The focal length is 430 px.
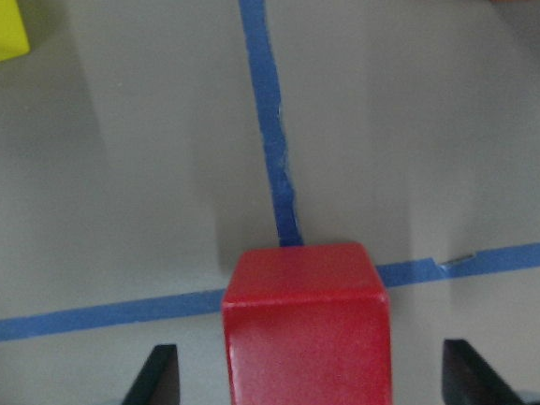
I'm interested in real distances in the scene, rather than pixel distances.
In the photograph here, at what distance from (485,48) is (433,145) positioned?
39mm

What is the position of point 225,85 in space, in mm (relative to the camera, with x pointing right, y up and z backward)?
(-17, 44, -162)

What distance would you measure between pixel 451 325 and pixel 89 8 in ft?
0.613

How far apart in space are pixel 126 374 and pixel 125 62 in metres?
0.131

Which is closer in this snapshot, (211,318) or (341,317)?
(341,317)

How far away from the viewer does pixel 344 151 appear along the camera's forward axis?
0.539 feet

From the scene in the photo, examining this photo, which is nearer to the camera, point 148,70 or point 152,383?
point 152,383

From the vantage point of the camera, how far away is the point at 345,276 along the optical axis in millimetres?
139

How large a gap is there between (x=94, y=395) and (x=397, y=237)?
0.489 ft

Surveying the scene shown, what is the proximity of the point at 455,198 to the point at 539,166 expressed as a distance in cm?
3.3

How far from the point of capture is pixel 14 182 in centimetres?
17.7

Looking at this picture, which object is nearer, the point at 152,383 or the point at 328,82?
the point at 152,383

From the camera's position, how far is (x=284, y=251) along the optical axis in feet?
0.551

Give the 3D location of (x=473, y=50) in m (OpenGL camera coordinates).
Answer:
(0.073, 0.055, -0.153)

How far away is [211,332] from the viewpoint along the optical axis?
0.605 feet

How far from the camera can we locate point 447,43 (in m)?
0.153

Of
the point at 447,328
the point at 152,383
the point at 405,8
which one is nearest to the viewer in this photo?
the point at 152,383

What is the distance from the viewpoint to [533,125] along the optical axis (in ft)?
0.514

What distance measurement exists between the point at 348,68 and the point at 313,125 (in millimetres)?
24

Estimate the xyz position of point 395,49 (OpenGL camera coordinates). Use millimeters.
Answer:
(46, 56, -155)

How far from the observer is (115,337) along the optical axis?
18.8 centimetres

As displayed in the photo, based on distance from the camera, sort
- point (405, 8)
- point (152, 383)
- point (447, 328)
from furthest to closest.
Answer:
point (447, 328) → point (405, 8) → point (152, 383)

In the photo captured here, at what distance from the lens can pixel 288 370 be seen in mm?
131
